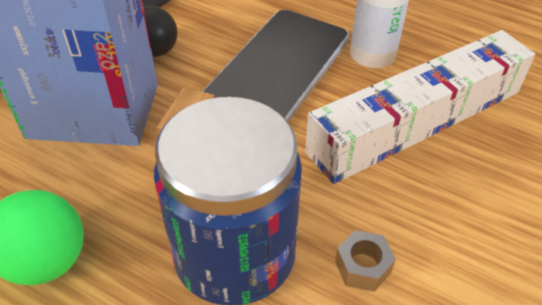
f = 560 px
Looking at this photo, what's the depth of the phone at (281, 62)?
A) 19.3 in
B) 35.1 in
A
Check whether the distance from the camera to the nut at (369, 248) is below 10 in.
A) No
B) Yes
A
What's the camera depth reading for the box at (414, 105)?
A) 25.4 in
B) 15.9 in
B
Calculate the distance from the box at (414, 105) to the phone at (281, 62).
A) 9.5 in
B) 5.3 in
B
